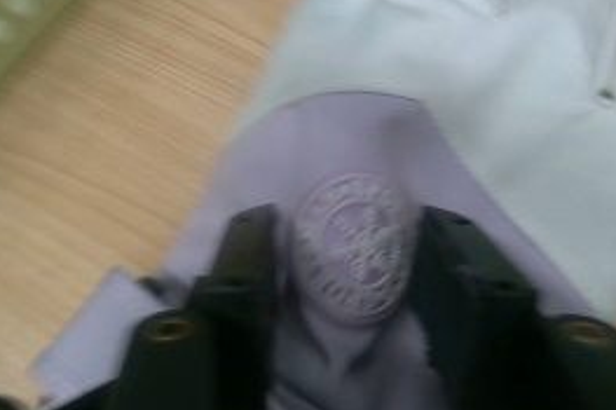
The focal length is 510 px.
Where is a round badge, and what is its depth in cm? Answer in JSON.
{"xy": [354, 219], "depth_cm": 10.3}
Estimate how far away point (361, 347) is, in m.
0.10
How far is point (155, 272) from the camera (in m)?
0.18
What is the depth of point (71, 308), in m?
0.18
